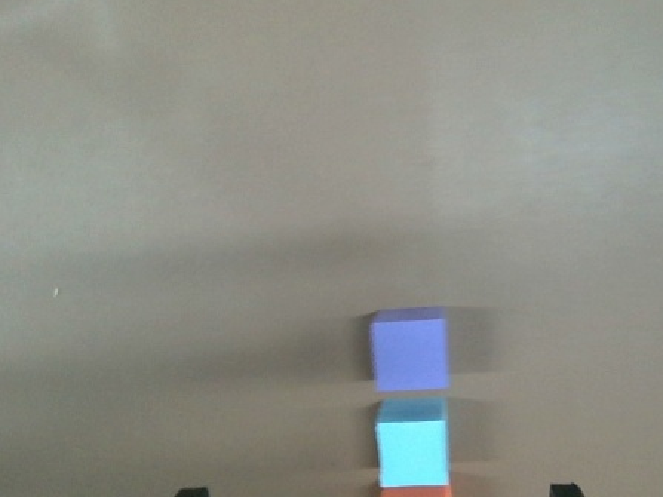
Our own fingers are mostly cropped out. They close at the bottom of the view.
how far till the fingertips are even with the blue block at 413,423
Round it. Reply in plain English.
Ignoring sideways offset, the blue block at 413,423 is ahead of the fingertips along the tool axis by 32 centimetres.
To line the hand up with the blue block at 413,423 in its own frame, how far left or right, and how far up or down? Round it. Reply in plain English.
Aligning the claw with the blue block at 413,423 in the tool frame takes 1 centimetre right and 10 centimetres down.
